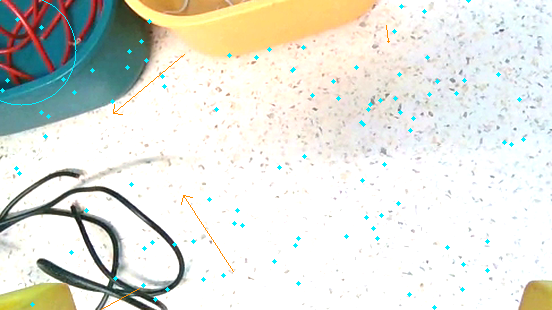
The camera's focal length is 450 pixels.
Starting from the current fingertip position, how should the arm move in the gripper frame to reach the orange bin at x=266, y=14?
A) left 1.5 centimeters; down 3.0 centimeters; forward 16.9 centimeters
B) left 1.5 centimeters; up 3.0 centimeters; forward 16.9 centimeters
B
